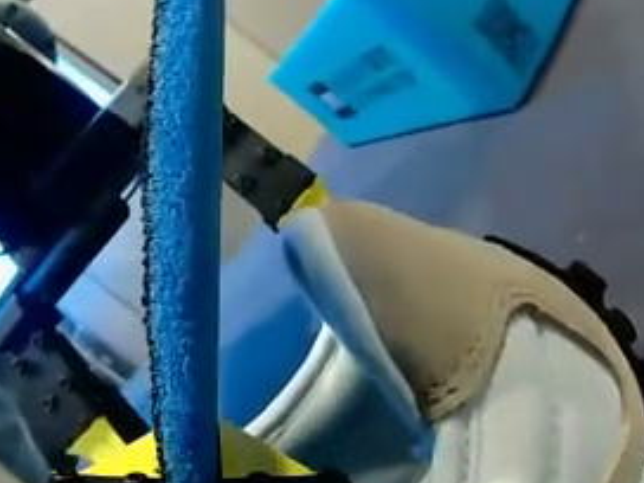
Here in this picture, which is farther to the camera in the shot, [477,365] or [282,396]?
[282,396]

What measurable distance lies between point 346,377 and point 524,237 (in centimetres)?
15.4

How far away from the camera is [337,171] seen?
636mm

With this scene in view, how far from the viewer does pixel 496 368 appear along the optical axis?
72 mm

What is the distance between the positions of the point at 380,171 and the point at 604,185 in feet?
0.977

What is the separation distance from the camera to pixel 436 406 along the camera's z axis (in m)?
0.071

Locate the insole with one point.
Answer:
(181, 155)

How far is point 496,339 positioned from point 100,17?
6.918 feet

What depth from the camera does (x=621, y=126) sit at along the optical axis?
21.5 centimetres

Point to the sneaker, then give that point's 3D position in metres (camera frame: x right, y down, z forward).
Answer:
[522,417], at (0.034, 0.027, 0.073)

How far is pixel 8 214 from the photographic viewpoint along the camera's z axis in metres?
0.153

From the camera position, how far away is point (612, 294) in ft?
0.547

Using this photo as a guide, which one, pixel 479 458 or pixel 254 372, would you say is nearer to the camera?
pixel 479 458

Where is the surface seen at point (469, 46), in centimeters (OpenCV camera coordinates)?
(10.4, -12.7, 30.7)

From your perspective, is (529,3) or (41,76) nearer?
(41,76)

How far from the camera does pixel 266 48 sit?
216.6 centimetres

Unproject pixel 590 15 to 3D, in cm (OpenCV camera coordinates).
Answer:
(20.5, -15.7, 29.8)

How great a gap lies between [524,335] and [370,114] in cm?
45.6

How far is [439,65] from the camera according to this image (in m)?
0.341
